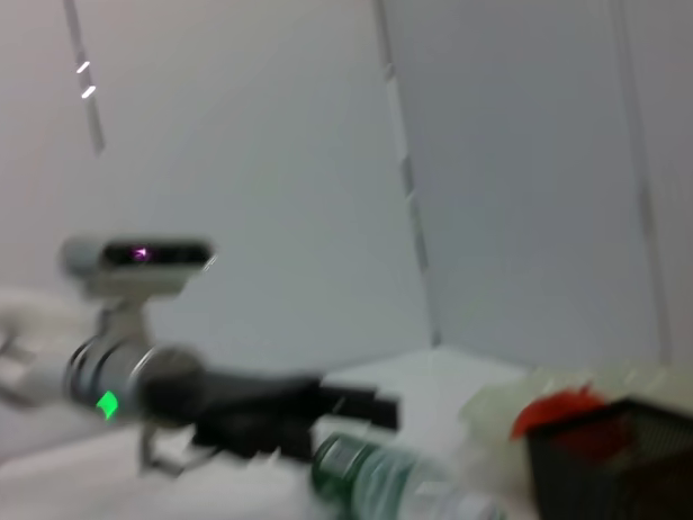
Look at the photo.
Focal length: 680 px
**Question:** Tell me the distance from the viewpoint to the surface at 321,358. Reply in plain English.
**Answer:** Seen from the camera, the surface at 321,358 lies at a depth of 949mm.

**Question:** What depth does the camera see the surface at 50,180 at? Reply in plain English.
**Answer:** Along the camera's viewing axis, the surface at 50,180 is 821mm out.

**Question:** Check whether the distance from the camera to the surface at 395,125 exceeds 400mm. Reply YES or NO.
**Answer:** YES

**Question:** Which lies at the greater depth: the surface at 160,513 or the surface at 106,12? Reply in plain English.
**Answer:** Looking at the surface at 160,513 and the surface at 106,12, the one further back is the surface at 106,12.

**Question:** So how far is the surface at 50,180 from the surface at 284,301? Reply in plain English.
**Answer:** The distance of the surface at 50,180 from the surface at 284,301 is about 325mm.

**Question:** depth of the surface at 462,170
Reply in plain English.
**Answer:** The image puts the surface at 462,170 at a depth of 861mm.

**Question:** Depth estimate for the surface at 284,301, please. Reply in plain English.
**Answer:** The surface at 284,301 sits 927mm from the camera.

